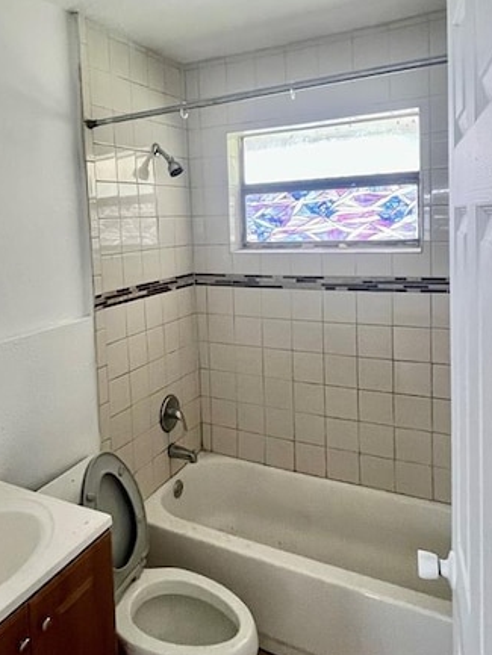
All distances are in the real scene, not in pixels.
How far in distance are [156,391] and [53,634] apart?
1221mm

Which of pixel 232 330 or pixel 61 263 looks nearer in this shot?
pixel 61 263

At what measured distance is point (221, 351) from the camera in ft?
8.90

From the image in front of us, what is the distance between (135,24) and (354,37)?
0.97 meters

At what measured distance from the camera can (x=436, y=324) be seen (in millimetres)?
2327

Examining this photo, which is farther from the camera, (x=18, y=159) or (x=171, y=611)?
(x=171, y=611)

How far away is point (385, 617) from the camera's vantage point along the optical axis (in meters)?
1.92

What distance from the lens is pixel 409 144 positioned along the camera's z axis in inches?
89.0

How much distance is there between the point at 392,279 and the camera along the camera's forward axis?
2348 millimetres

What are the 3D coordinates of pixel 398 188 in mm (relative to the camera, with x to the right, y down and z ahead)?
(650, -637, 2322)

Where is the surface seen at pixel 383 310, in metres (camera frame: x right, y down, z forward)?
(0.58, -0.10, 2.39)

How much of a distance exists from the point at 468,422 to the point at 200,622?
4.66ft

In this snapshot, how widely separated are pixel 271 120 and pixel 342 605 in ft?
6.46

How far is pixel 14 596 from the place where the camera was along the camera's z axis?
3.65ft

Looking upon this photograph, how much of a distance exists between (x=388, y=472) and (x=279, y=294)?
36.3 inches

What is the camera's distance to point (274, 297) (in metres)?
2.55

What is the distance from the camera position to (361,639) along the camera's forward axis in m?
1.97

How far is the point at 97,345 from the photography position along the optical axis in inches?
76.6

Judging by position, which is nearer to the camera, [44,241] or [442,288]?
[44,241]

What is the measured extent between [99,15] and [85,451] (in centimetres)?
167

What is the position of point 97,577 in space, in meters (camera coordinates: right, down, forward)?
(-0.40, 0.63, 1.37)

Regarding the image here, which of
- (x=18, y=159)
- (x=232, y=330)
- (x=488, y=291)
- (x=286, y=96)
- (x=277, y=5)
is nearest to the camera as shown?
(x=488, y=291)

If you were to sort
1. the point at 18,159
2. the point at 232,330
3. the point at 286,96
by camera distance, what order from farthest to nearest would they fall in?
the point at 232,330, the point at 286,96, the point at 18,159
